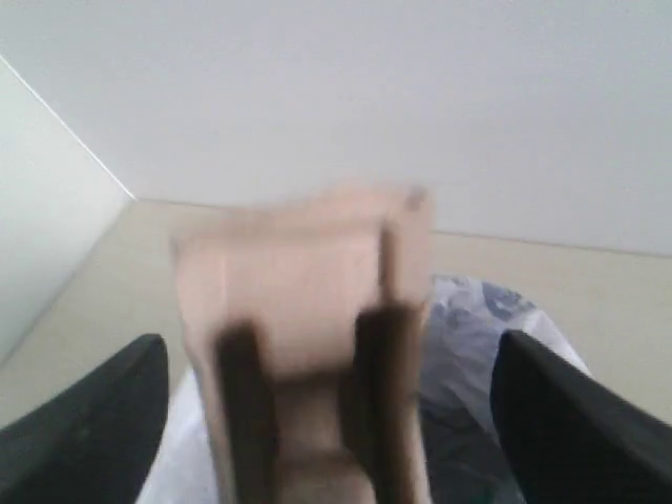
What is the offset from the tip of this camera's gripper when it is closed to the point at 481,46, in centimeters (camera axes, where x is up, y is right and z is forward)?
(17.3, 11.3, 28.0)

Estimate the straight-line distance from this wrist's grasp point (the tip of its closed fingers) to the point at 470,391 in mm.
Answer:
250

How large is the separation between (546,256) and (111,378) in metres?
0.563

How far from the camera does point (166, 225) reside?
3.213ft

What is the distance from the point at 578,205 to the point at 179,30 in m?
0.439

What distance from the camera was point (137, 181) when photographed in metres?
0.947

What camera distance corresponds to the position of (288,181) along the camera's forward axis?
701 mm

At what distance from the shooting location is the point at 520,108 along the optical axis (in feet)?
1.436

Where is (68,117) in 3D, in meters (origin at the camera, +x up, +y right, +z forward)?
(0.184, -0.433, 0.850)

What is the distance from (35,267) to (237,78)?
0.591 metres

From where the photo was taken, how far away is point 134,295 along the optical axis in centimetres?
87.4

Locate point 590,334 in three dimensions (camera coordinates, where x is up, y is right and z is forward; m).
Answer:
(-0.101, 0.249, 0.508)

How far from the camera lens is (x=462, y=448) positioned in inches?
14.37

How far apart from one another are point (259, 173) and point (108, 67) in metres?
0.230

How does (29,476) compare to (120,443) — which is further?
(120,443)

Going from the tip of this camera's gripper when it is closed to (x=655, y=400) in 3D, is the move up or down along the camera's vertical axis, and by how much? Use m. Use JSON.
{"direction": "down", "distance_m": 0.114}

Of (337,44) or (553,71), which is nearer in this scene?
(553,71)

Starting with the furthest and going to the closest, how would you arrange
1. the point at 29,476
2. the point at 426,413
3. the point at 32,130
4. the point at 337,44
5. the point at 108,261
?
the point at 108,261 > the point at 32,130 > the point at 337,44 > the point at 426,413 > the point at 29,476

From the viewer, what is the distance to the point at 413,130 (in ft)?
1.678

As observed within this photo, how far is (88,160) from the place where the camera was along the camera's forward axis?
0.962 meters

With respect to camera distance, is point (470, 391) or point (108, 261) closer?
point (470, 391)

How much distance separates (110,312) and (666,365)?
0.784 metres

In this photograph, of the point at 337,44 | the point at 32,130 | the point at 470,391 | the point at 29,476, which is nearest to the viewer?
the point at 29,476

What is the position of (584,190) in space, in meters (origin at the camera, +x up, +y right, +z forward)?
(0.038, 0.236, 0.493)

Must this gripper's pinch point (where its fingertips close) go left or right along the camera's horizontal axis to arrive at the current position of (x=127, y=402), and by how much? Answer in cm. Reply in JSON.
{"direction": "left", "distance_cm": 3.8}

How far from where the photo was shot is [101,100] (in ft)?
2.451

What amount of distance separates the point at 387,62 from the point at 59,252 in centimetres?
75.4
